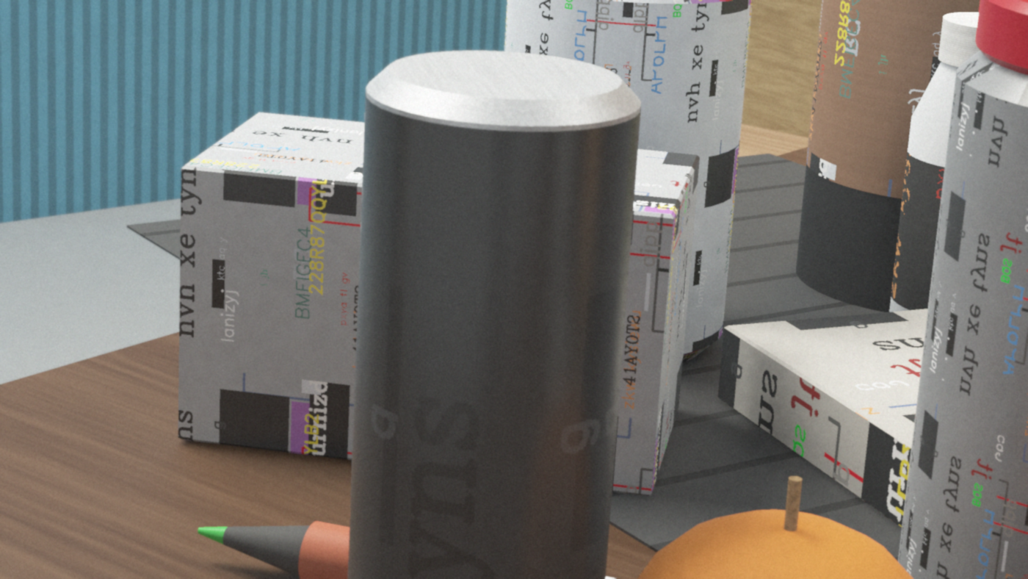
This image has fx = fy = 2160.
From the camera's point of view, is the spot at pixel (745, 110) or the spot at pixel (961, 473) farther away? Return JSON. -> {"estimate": "spot at pixel (745, 110)"}
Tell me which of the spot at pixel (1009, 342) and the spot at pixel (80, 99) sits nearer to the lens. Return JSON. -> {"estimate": "spot at pixel (1009, 342)"}
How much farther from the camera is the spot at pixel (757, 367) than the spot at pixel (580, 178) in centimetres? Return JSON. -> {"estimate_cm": 21.7}
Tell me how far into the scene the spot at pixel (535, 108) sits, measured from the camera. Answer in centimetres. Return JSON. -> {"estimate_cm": 39.3}
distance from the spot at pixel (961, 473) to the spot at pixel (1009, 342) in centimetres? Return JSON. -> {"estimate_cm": 3.4}
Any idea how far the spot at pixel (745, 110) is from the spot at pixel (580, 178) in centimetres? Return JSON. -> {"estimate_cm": 437.5}
